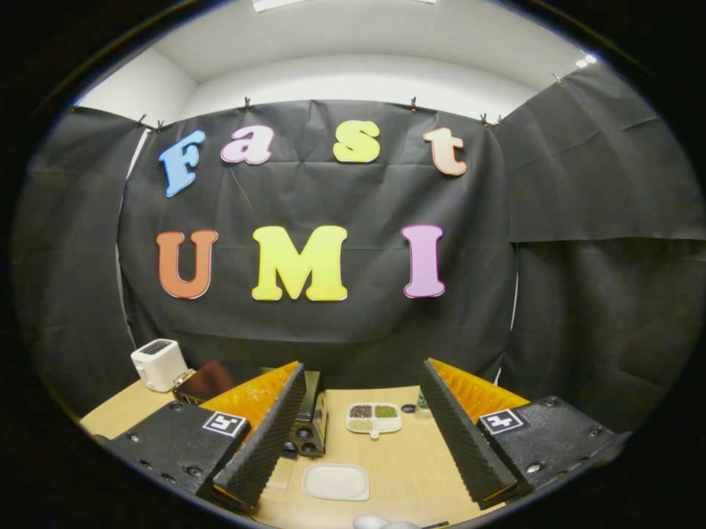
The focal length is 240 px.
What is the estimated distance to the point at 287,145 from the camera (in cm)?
83.1

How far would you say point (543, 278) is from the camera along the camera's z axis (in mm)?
683

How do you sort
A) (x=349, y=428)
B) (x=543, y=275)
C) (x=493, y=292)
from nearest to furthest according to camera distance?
(x=349, y=428), (x=543, y=275), (x=493, y=292)

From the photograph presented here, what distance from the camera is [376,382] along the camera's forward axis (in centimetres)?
80.1

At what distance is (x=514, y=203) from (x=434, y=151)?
1.450ft

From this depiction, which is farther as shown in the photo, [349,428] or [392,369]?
[392,369]

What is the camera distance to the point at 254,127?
2.632 ft

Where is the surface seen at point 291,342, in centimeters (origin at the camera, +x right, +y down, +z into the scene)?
(-22.4, 31.7, 79.0)

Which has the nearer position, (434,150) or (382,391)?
(382,391)

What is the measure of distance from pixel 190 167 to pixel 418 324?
120.0cm

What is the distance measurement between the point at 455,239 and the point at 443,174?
0.332 meters

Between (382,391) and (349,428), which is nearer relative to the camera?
(349,428)

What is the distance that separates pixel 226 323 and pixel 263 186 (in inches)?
23.72

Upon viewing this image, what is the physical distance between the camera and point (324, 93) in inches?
34.65

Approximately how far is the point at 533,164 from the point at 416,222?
61.9 centimetres

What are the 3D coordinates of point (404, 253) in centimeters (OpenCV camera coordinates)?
(18.9, -4.8, 84.6)

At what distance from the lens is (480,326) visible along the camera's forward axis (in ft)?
2.748

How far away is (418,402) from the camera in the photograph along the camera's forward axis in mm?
552

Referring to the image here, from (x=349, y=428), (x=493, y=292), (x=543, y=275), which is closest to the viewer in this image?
(x=349, y=428)

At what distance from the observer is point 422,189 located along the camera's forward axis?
0.873m

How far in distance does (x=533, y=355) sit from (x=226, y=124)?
174.5cm

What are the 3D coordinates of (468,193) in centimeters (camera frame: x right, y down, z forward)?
(47.9, -34.0, 86.0)

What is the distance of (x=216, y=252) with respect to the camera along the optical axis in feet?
2.527
